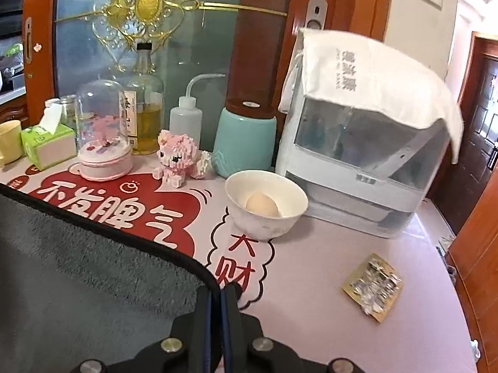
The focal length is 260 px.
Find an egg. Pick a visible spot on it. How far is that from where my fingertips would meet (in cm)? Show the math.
Where the fingertips would meet: at (216, 296), depth ≈ 12.9 cm
Egg: at (266, 204), depth ≈ 34.6 cm
Forward = object depth - fingertip depth = 34.6 - 12.9 = 21.7 cm
Right of the fingertips ≈ 6.9 cm
Down from the fingertips ≈ -6.4 cm
Total distance = sqrt(forward^2 + right^2 + down^2) = sqrt(21.7^2 + 6.9^2 + (-6.4)^2) = 23.7 cm
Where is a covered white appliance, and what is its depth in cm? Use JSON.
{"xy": [371, 132], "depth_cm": 30.0}
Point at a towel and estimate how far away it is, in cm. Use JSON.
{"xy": [52, 289], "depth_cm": 16.7}
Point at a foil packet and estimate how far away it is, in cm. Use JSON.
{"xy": [373, 287], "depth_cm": 30.2}
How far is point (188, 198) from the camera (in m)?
0.422
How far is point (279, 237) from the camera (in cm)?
37.1
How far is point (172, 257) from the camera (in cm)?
14.5
